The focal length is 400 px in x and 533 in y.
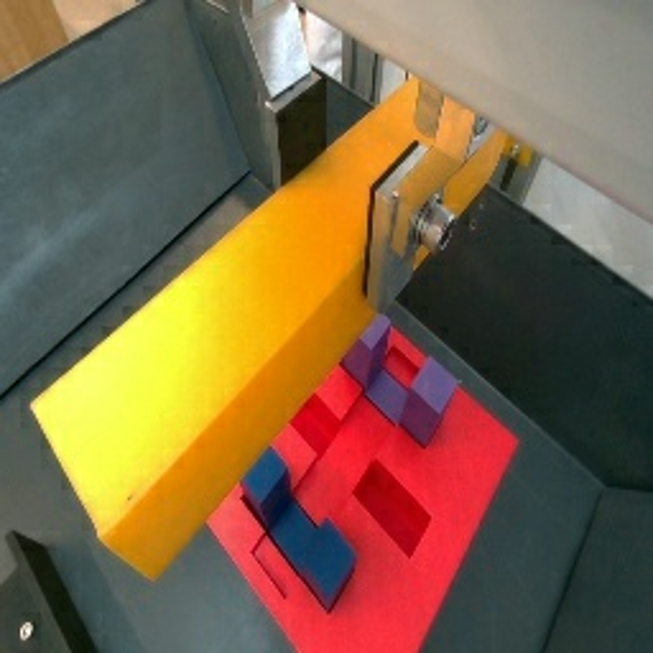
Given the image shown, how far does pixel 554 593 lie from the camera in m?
0.364

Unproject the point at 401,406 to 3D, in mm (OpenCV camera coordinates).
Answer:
(81, 60, 393)

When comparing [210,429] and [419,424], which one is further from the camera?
[419,424]

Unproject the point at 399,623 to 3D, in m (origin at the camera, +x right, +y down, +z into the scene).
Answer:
(0.062, 0.173, 0.306)

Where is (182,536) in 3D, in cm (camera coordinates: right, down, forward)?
(-4.3, 5.0, 12.5)

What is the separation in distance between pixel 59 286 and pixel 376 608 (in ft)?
1.434

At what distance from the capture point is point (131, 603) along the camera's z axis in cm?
36.1

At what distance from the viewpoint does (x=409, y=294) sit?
47.9 cm

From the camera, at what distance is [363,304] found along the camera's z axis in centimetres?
15.4

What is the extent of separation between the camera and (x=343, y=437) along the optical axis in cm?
38.2

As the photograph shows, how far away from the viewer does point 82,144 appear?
481mm

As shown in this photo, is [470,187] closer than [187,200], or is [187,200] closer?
[470,187]

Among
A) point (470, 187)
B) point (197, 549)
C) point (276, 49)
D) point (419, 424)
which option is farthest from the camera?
point (197, 549)

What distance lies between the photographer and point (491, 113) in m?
0.068

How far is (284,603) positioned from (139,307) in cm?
32.7

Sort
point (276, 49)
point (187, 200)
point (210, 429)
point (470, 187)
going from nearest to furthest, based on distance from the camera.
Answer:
point (210, 429), point (276, 49), point (470, 187), point (187, 200)

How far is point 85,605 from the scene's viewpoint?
36.1 centimetres

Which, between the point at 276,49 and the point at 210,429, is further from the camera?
the point at 276,49

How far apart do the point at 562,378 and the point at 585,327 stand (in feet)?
0.179

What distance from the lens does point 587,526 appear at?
0.388m

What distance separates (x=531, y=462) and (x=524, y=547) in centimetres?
6.7

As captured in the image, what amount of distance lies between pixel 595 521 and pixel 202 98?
0.601 meters

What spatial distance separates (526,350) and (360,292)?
318mm
